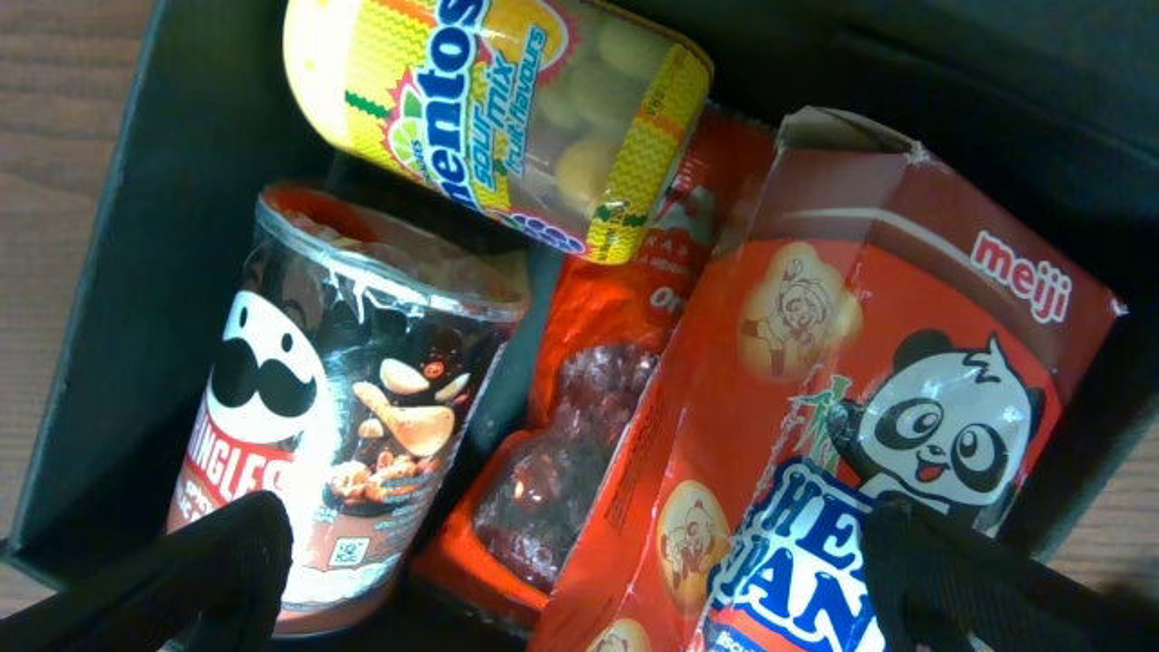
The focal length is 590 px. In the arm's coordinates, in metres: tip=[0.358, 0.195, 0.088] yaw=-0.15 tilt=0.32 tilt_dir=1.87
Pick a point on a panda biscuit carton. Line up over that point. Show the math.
Panda biscuit carton: pixel (895, 326)
Going straight down, the gripper lands at: (607, 427)
Error right in the picture ≈ 0.052 m
Error up in the picture ≈ 0.034 m
Picture right, in the arm's axes = (cos(yaw), sin(yaw)) = (cos(-0.15), sin(-0.15)) = (0.989, -0.149)
Picture up, in the arm's axes = (-sin(yaw), cos(yaw)) = (0.149, 0.989)
Move = error right × picture right + error up × picture up = 0.052 × (0.989, -0.149) + 0.034 × (0.149, 0.989) = (0.056, 0.026) m
New position = tip + move = (0.358, 0.195) + (0.056, 0.026) = (0.414, 0.221) m
Distance to move = √(0.056² + 0.026²) = 0.062 m
Lined up before moving (within 0.02 m)? 0.062 ≥ 0.02, so no
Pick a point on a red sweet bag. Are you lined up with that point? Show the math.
Red sweet bag: pixel (582, 408)
Going straight down, the gripper lands at: (607, 427)
Error right in the picture ≈ -0.008 m
Error up in the picture ≈ 0.004 m
Picture right, in the arm's axes = (cos(yaw), sin(yaw)) = (cos(-0.15), sin(-0.15)) = (0.989, -0.149)
Picture up, in the arm's axes = (-sin(yaw), cos(yaw)) = (0.149, 0.989)
Move = error right × picture right + error up × picture up = -0.008 × (0.989, -0.149) + 0.004 × (0.149, 0.989) = (-0.007, 0.005) m
New position = tip + move = (0.358, 0.195) + (-0.007, 0.005) = (0.351, 0.200) m
Distance to move = √((-0.007)² + 0.005²) = 0.009 m
Lined up (within 0.02 m)? 0.009 < 0.02, so yes
